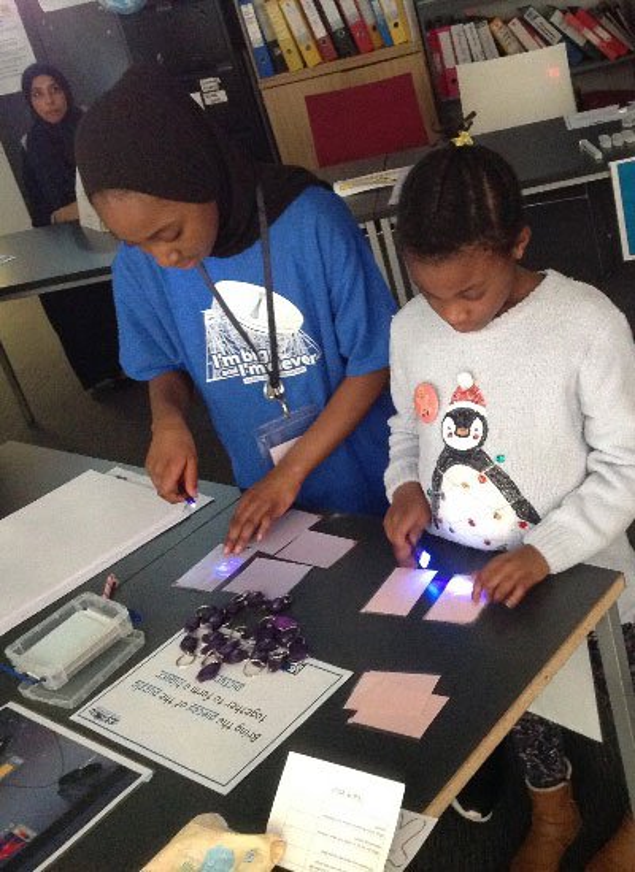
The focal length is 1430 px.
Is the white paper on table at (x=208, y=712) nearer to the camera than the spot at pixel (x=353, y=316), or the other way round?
The white paper on table at (x=208, y=712) is nearer the lens.
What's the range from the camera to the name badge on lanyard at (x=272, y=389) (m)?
Roughly 2.09 metres from the viewpoint.
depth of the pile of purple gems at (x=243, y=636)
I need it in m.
The camera is 1.79 metres from the pile of purple gems at (x=243, y=636).
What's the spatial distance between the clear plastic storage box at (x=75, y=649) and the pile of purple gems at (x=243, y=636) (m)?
My estimate is 0.22 metres.
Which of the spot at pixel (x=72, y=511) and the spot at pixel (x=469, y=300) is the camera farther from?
It would be the spot at pixel (x=72, y=511).
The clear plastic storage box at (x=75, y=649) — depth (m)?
I'd estimate 1.81 metres.
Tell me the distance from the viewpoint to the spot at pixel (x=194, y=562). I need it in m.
Depth: 2.01 metres.
